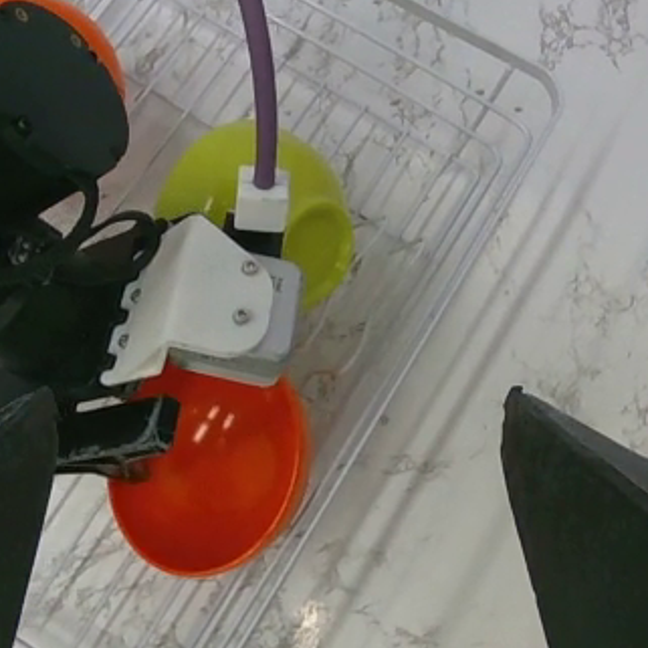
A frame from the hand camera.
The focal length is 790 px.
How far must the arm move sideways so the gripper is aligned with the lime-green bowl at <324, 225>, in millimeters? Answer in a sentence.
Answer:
Taken left-right from the claw, the lime-green bowl at <324, 225> is located 21 millimeters right.
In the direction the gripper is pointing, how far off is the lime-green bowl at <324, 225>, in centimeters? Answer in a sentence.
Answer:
Measured along the approach axis, the fingertips are short of the lime-green bowl at <324, 225> by 19.5 centimeters.
